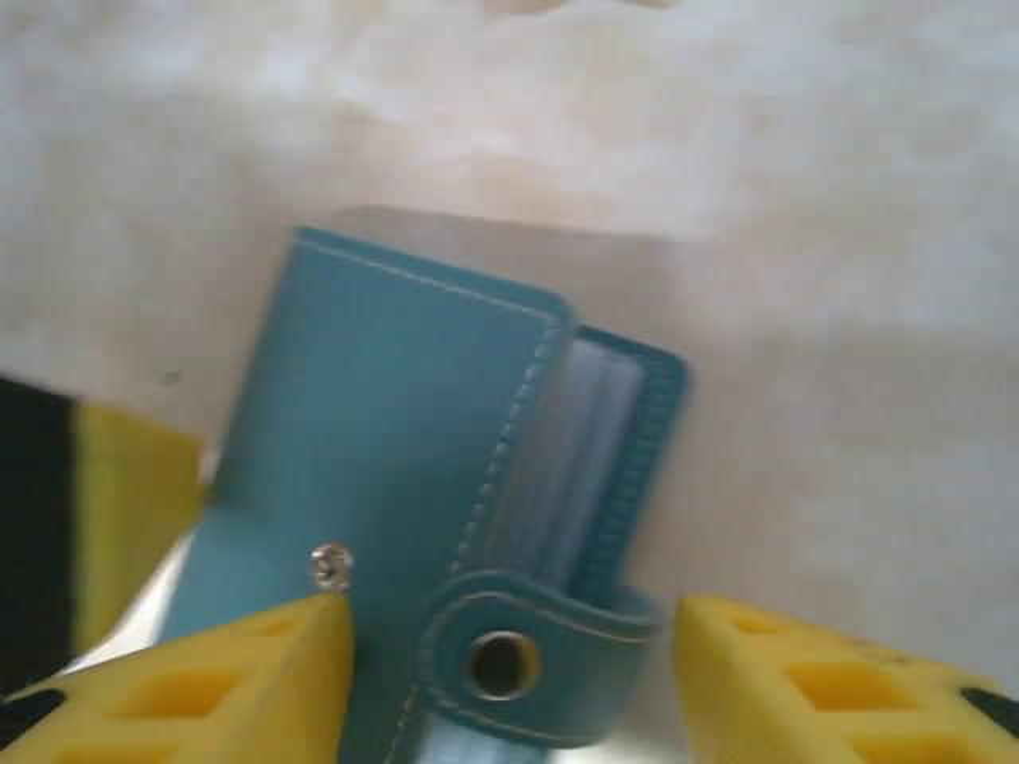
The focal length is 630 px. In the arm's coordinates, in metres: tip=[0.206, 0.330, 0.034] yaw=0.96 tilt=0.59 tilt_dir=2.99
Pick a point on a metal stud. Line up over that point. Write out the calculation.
Metal stud: pixel (328, 562)
Going straight down, the gripper lands at: (513, 625)
Error right in the picture ≈ -0.033 m
Error up in the picture ≈ 0.006 m
Picture right, in the arm's axes = (cos(yaw), sin(yaw)) = (cos(0.96), sin(0.96)) = (0.574, 0.819)
Picture up, in the arm's axes = (-sin(yaw), cos(yaw)) = (-0.819, 0.574)
Move = error right × picture right + error up × picture up = -0.033 × (0.574, 0.819) + 0.006 × (-0.819, 0.574) = (-0.024, -0.024) m
Goal = tip + move = (0.206, 0.330) + (-0.024, -0.024) = (0.182, 0.306) m
Distance to move = √((-0.024)² + (-0.024)²) = 0.034 m
Lined up to begin with (within 0.02 m)? 0.034 ≥ 0.02, so no
